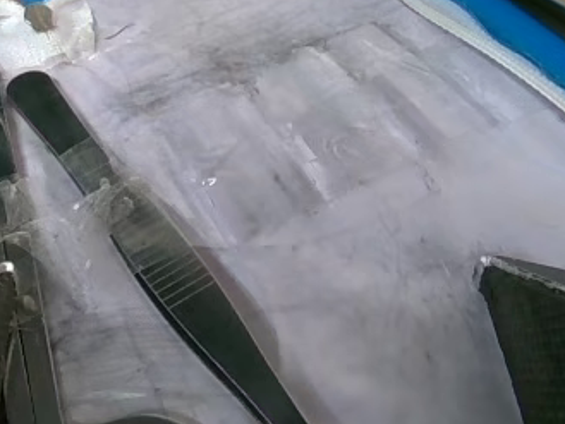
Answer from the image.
Operator: What's the depth to the surface at <251, 357>? (Unit: centimeters)
Robot: 10.1 centimetres or so.
Operator: Let me know the depth of the surface at <47, 18>. (Unit: centimeters)
Robot: Roughly 15.6 centimetres.
Operator: What's the depth of the surface at <514, 141> in this frame? (Unit: centimeters)
Robot: It's roughly 13.4 centimetres from the lens.
Operator: how far away is the surface at <157, 196> from the camera in this shot
(Unit: centimeters)
Robot: The surface at <157, 196> sits about 12.0 centimetres away.
